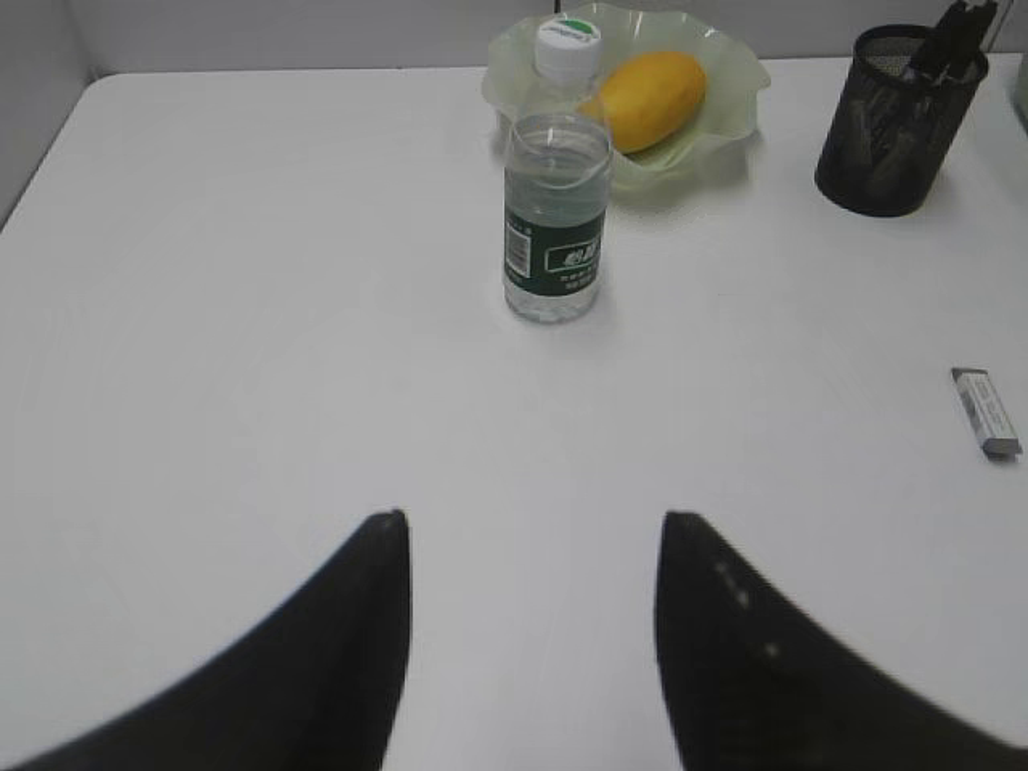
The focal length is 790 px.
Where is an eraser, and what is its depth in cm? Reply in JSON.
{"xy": [983, 412], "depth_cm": 43.1}
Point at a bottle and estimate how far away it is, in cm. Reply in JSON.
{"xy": [558, 211], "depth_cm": 42.1}
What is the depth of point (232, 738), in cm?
6.5
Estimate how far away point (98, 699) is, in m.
0.33
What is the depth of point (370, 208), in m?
0.56
